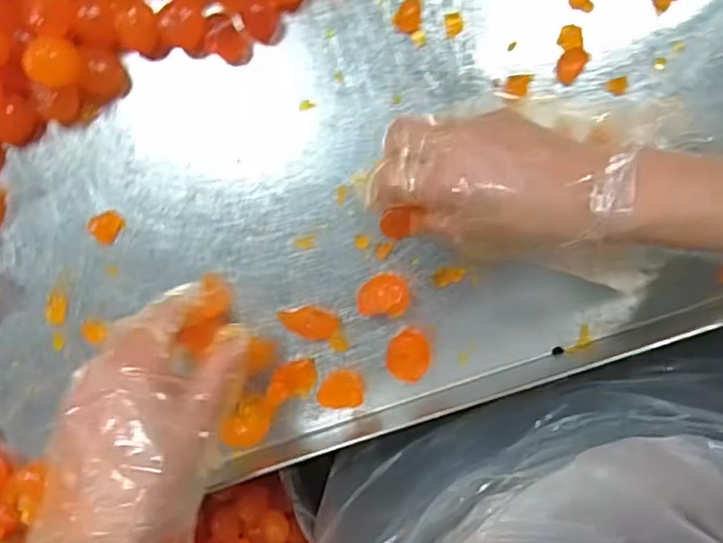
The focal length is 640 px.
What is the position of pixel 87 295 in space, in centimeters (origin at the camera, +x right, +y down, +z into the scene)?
(-17.9, 1.6, 41.9)

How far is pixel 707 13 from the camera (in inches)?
14.45

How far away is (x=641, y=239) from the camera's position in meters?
0.29

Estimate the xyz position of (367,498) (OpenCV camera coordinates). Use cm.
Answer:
(0.3, 13.4, 37.7)

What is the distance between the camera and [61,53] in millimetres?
375

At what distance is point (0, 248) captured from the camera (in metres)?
0.42

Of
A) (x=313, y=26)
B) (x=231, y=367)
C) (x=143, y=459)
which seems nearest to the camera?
(x=143, y=459)

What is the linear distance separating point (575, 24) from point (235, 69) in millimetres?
207

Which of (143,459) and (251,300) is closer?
(143,459)

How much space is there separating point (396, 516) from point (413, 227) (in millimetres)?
161

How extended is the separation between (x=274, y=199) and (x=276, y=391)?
0.12m

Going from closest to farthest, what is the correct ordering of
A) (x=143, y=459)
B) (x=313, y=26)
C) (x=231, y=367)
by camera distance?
(x=143, y=459)
(x=231, y=367)
(x=313, y=26)

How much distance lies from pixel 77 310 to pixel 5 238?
0.221ft

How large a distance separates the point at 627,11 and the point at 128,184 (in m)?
0.32

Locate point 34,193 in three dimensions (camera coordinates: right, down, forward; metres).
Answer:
(-0.213, -0.051, 0.417)

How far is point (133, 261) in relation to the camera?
16.27 inches

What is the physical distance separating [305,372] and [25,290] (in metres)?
0.19

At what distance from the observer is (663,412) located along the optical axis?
13.44 inches

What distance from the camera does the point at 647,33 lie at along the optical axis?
1.223 ft

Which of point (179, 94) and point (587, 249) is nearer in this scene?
point (587, 249)

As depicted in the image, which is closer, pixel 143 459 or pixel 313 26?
pixel 143 459

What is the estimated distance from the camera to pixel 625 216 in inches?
11.31

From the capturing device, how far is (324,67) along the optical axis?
1.300 feet
